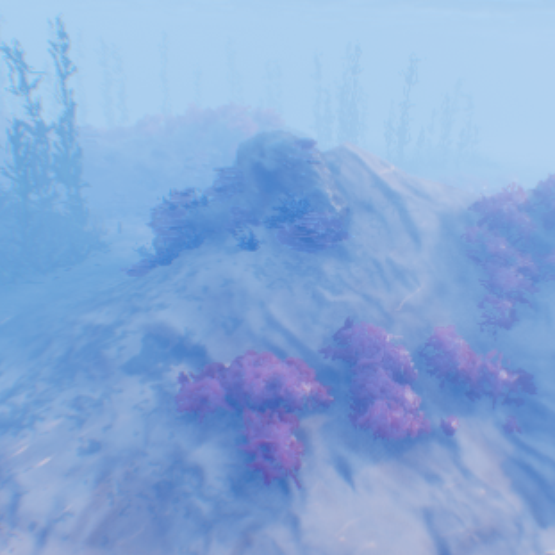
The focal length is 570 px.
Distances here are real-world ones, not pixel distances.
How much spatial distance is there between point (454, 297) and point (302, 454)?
5907 millimetres

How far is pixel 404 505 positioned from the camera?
9436mm

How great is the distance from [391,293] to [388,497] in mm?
5158

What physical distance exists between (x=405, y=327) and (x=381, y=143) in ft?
157

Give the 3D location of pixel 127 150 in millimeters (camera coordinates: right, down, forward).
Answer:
(-6696, -5940, 28839)

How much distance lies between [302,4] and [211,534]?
2284 inches

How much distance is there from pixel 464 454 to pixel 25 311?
12.3m

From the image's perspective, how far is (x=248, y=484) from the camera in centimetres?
961

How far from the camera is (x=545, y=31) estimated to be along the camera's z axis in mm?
64363

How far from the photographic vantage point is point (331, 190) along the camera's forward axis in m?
14.9

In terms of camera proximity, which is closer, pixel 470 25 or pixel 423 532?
pixel 423 532

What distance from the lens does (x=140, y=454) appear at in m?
10.3

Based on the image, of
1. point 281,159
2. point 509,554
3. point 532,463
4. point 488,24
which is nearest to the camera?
point 509,554

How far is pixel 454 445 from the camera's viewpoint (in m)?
10.6

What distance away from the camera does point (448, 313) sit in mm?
13219

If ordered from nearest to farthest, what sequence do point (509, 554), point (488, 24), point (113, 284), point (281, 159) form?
point (509, 554)
point (281, 159)
point (113, 284)
point (488, 24)

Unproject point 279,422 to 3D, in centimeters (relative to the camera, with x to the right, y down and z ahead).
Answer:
(11, 251, 1002)

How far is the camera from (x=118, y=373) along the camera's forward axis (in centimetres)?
1217

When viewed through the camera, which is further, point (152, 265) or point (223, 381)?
point (152, 265)

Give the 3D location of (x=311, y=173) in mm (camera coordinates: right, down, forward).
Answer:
(995, -2701, 15084)

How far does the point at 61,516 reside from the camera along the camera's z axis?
9.59 metres

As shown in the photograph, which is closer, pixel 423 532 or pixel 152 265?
pixel 423 532

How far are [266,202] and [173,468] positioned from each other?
7.77 metres
